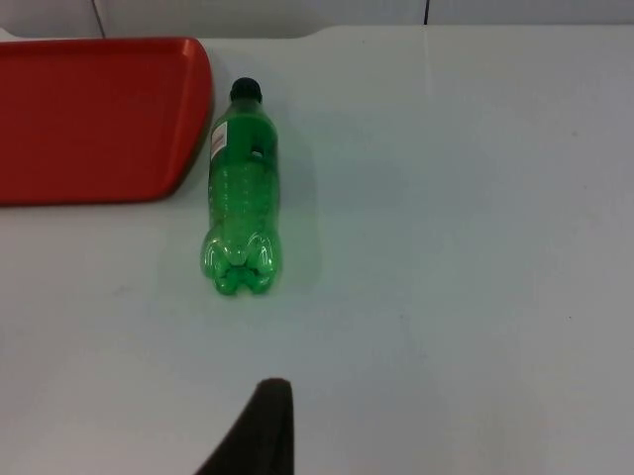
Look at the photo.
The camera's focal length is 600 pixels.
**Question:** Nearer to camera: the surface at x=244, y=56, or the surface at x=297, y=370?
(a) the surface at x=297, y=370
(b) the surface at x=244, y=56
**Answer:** a

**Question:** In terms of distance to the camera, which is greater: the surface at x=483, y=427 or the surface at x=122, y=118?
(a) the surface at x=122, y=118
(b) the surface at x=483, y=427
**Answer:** a

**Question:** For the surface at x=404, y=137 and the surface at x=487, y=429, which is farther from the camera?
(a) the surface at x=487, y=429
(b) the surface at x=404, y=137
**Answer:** b

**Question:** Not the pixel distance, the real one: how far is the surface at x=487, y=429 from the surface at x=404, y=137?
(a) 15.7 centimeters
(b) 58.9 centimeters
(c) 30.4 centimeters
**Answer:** c

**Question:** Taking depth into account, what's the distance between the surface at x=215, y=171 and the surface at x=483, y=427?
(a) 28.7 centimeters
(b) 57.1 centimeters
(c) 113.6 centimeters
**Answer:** a

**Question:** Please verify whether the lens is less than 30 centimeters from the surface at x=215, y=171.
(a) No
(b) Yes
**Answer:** a

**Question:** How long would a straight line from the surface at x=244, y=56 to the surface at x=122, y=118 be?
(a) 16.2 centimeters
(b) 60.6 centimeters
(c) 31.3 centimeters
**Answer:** a

